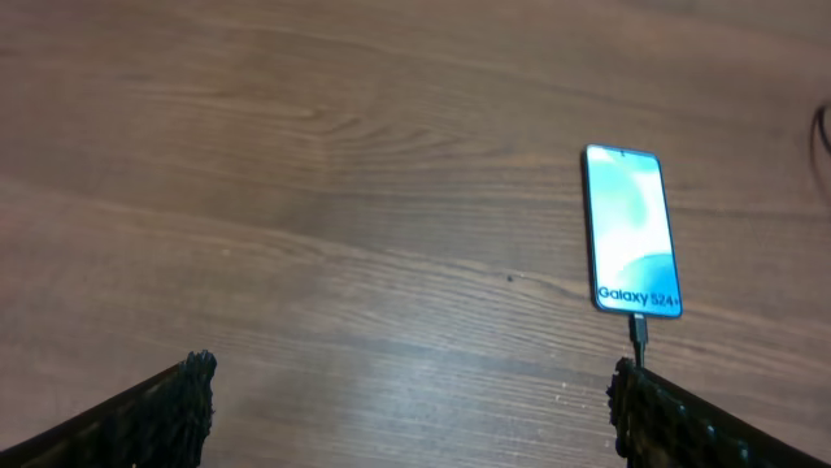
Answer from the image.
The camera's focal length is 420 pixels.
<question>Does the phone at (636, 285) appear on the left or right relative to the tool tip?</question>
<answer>right</answer>
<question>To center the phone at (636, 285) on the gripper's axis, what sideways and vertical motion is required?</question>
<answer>182 mm right and 118 mm down</answer>
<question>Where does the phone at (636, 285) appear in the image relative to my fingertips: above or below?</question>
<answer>above</answer>
